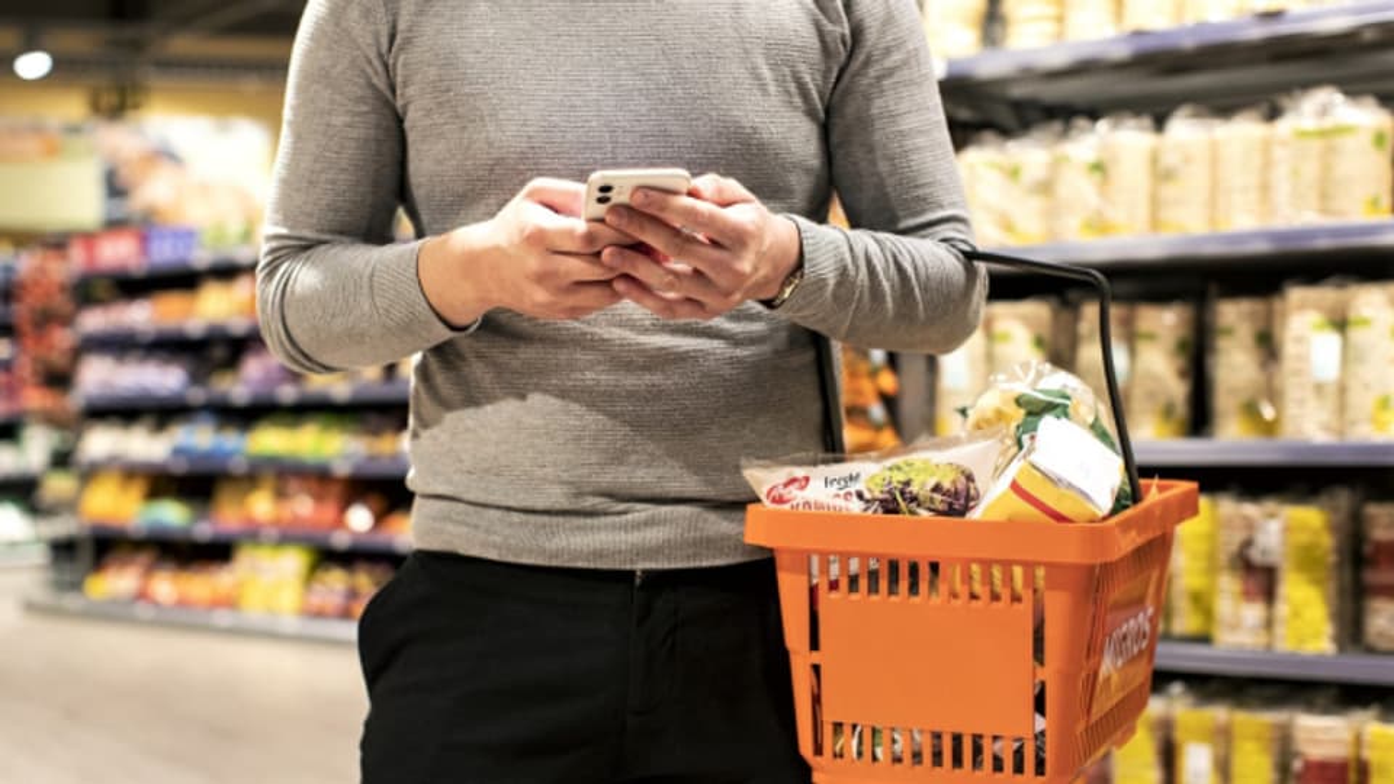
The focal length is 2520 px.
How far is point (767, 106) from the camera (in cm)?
206.1
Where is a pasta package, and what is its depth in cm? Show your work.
Pixel: (1313, 362)
Edges: (1310, 437), (1316, 286)
Size in the image = sqrt((1316 - 1310)^2 + (437 - 286)^2) = 151 px
Physical size: about 23.0 cm
Distance from the camera = focal length * physical size / size in the image = 2520 * 23.0 / 151 = 383.8 cm
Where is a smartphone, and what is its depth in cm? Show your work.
Pixel: (625, 186)
Edges: (585, 196), (690, 174)
Size in the image = sqrt((690 - 585)^2 + (196 - 174)^2) = 107 px
Physical size: about 7.4 cm
Distance from the camera = focal length * physical size / size in the image = 2520 * 7.4 / 107 = 174.3 cm
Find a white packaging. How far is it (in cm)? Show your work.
Pixel: (1185, 174)
Edges: (1182, 233), (1189, 108)
Size in the image = sqrt((1189 - 1182)^2 + (233 - 108)^2) = 125 px
Physical size: about 19.6 cm
Distance from the camera = focal length * physical size / size in the image = 2520 * 19.6 / 125 = 395.1 cm
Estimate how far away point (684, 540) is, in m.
2.026
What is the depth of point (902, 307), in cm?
203.1
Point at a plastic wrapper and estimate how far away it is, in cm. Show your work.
Pixel: (885, 478)
Edges: (754, 487), (995, 469)
Size in the image = sqrt((995 - 754)^2 + (487 - 469)^2) = 242 px
Physical size: about 18.3 cm
Distance from the camera = focal length * physical size / size in the image = 2520 * 18.3 / 242 = 190.6 cm
